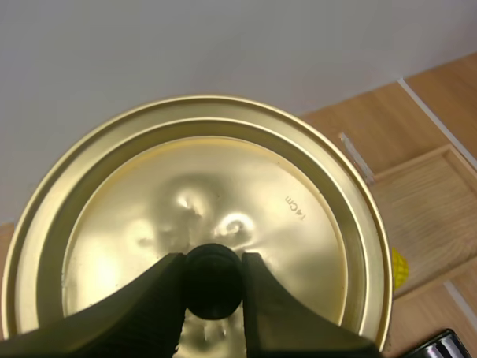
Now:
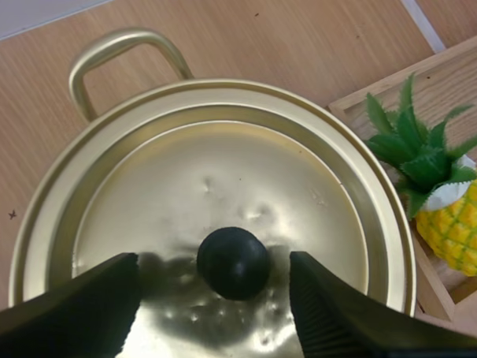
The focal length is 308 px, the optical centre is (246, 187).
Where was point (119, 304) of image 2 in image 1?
on the gripper
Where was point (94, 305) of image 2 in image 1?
on the gripper
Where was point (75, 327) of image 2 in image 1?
on the gripper
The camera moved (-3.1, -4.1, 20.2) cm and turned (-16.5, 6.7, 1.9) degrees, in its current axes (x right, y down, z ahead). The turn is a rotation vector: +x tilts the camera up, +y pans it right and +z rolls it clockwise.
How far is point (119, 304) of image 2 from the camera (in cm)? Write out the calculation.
In image 1: it moves with the camera, so can't triangulate
Estimated depth ≈ 10.8 cm
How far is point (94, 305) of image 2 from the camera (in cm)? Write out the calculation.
In image 1: it moves with the camera, so can't triangulate
Estimated depth ≈ 9.2 cm
